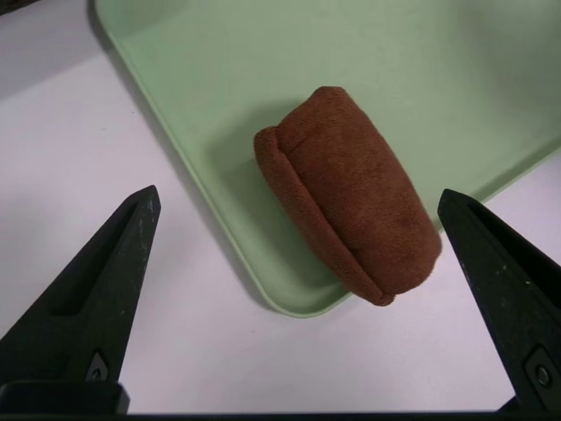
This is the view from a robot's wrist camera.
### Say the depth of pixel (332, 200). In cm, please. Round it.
Pixel (332, 200) appears at a camera distance of 21 cm.

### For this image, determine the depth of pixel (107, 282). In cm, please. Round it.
From where the picture was taken, pixel (107, 282) is about 8 cm away.

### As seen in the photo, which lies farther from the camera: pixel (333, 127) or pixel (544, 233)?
Of the pair pixel (333, 127) and pixel (544, 233), the one farther out is pixel (544, 233).

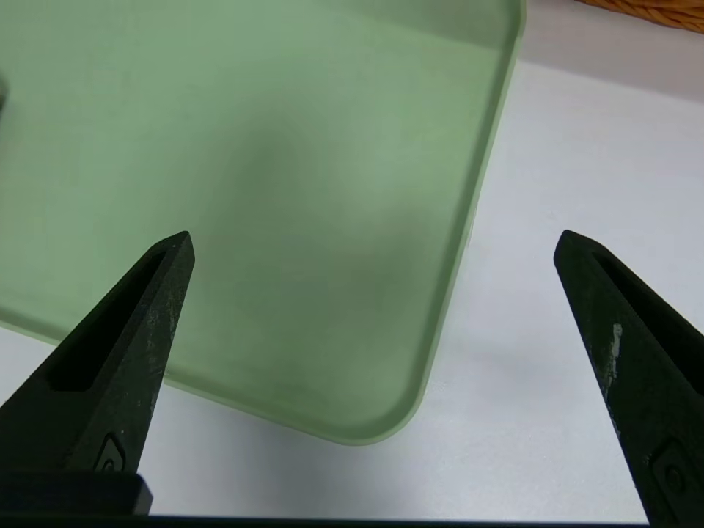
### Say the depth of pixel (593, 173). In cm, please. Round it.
Pixel (593, 173) appears at a camera distance of 26 cm.

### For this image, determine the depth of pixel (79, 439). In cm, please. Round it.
From where the picture was taken, pixel (79, 439) is about 6 cm away.

